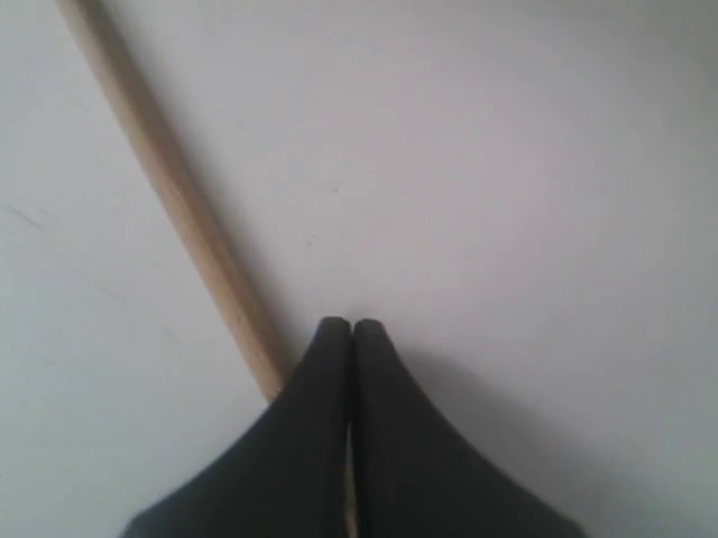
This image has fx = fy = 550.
Let me know whether the surface at (x=147, y=161) is farther from the camera than 300 mm. Answer yes or no.
Answer: No
Find the depth of the surface at (x=97, y=417).
Answer: Roughly 130 mm
how far away is the surface at (x=472, y=62) from the camera in this shot
Answer: Roughly 130 mm
Give me the depth of the surface at (x=544, y=490).
Answer: Roughly 130 mm
What's the depth of the surface at (x=107, y=306) in this frame?
Answer: Roughly 131 mm
What's the depth of the surface at (x=292, y=170) in this frame?
Answer: Roughly 131 mm
What's the z-distance of the surface at (x=209, y=200) from the camera?
Answer: Roughly 132 mm
